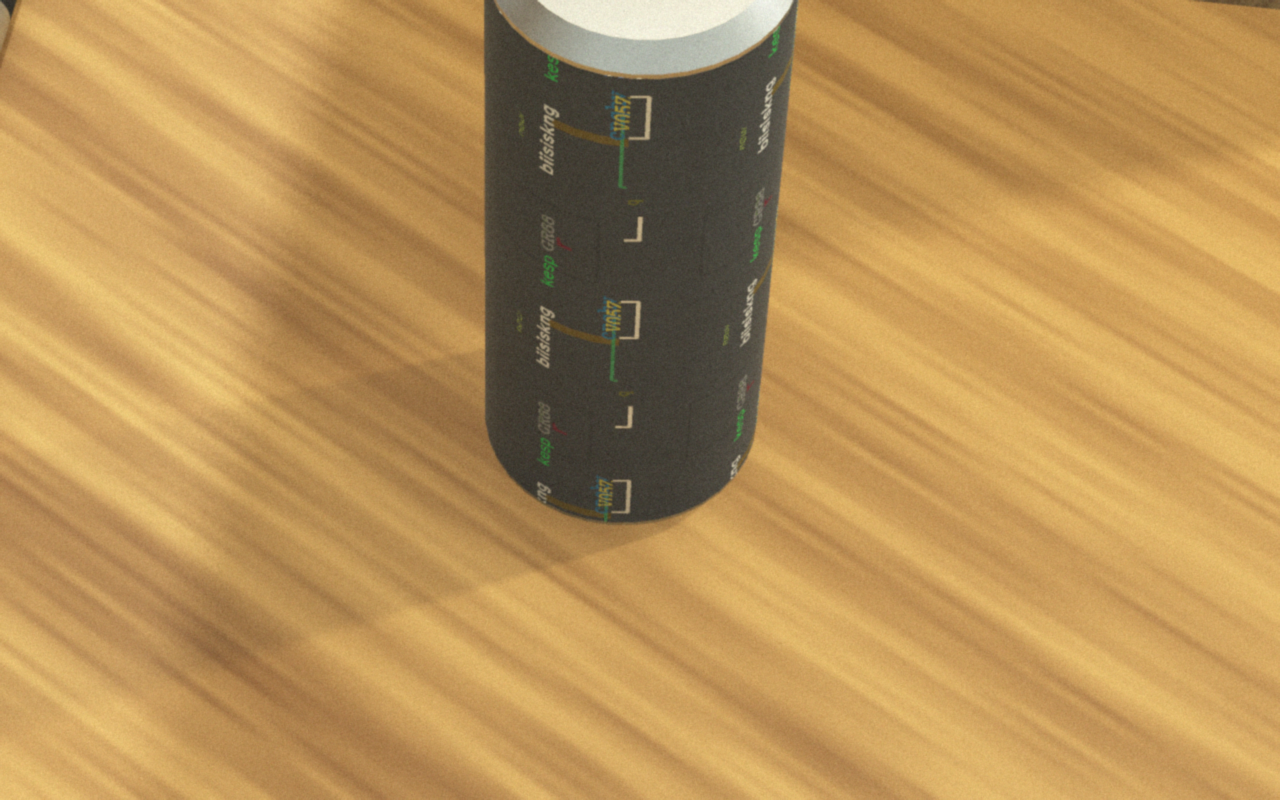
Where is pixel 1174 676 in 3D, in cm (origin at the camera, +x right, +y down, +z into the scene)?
(10.0, 5.2, 65.5)

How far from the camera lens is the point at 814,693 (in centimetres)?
65.0

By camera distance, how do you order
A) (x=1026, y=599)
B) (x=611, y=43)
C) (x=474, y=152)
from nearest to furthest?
(x=611, y=43) → (x=1026, y=599) → (x=474, y=152)

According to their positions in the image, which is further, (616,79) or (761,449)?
(761,449)

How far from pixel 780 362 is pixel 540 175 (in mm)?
116

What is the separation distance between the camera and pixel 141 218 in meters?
0.715

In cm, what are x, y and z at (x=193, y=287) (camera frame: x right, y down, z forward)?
(-9.0, -2.3, 70.4)

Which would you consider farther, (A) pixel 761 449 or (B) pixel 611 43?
(A) pixel 761 449

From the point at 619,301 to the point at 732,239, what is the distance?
2.3 cm

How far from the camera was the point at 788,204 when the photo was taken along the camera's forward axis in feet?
2.373

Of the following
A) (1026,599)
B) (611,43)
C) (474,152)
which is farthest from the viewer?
(474,152)

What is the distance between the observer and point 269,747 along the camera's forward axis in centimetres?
63.9

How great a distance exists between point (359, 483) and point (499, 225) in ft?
0.261

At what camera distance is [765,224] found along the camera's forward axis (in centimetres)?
61.9

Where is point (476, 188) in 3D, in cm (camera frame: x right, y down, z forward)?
(-3.4, -4.4, 72.3)

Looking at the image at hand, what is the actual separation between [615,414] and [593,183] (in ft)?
0.207

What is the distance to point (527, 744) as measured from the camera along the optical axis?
0.641 m

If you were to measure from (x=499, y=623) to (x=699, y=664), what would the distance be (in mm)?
39

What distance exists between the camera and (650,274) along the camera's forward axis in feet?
1.994

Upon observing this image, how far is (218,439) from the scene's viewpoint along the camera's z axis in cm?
68.1

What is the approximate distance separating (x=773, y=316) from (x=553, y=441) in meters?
0.073

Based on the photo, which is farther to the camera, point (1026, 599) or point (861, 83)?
point (861, 83)

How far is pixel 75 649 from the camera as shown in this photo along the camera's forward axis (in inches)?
25.61
